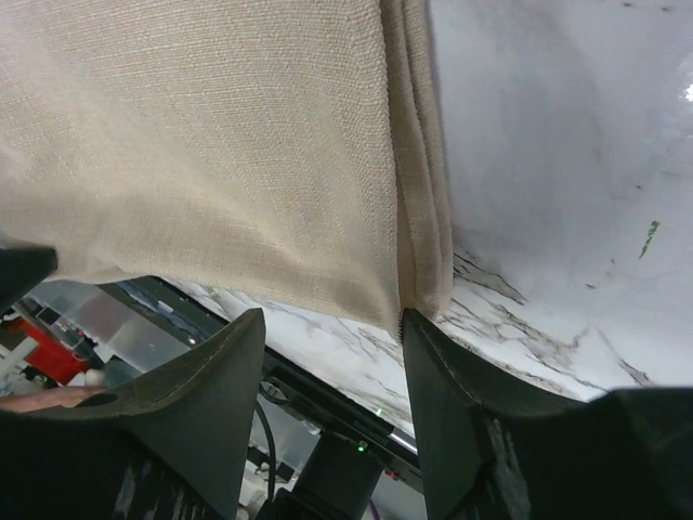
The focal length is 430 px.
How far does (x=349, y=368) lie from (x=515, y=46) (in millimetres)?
228

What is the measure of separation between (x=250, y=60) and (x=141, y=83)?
53 mm

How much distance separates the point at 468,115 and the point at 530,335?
94mm

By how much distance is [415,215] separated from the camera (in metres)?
0.14

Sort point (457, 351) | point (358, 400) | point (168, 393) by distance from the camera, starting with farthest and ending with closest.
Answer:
point (358, 400) > point (457, 351) > point (168, 393)

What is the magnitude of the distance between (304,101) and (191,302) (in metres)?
0.27

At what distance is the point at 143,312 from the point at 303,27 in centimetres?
40.2

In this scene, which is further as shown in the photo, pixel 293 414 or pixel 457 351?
pixel 293 414

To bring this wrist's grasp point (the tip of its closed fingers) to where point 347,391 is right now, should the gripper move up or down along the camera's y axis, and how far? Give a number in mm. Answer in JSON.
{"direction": "down", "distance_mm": 77}

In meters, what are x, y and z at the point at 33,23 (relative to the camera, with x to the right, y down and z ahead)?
(-0.113, -0.085, 0.150)

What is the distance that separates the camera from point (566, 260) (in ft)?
0.42

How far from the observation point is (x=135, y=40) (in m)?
0.14

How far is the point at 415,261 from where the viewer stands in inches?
5.95

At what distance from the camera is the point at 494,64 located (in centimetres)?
9.6

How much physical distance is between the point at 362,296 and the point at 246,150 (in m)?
0.07

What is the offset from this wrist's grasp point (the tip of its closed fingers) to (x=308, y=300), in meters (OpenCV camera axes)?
(-0.012, -0.003, 0.039)

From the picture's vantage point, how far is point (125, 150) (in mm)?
187

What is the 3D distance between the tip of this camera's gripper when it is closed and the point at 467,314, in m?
0.06

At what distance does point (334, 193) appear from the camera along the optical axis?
14.5cm

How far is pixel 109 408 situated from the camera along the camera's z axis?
6.9 cm

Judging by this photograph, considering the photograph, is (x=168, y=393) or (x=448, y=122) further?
(x=448, y=122)

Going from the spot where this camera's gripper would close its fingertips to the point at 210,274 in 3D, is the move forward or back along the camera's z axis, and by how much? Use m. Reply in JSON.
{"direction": "forward", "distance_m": 0.054}

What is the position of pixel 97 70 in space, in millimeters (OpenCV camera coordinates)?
(-92, -70, 154)

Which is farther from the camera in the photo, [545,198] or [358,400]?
[358,400]

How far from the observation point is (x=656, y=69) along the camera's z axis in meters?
0.08

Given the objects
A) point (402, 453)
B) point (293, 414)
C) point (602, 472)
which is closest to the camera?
point (602, 472)

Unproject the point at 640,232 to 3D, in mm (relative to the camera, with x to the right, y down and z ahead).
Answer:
(75, -8, 109)
